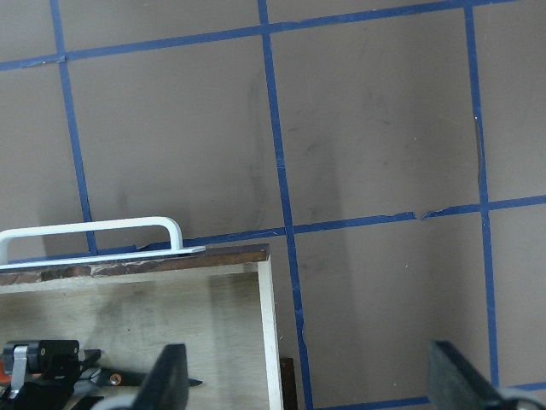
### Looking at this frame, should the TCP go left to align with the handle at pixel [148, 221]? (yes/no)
yes

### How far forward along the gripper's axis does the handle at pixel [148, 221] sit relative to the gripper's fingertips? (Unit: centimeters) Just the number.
18.4

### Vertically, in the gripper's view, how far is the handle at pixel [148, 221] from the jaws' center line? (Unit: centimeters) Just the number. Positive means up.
2.8

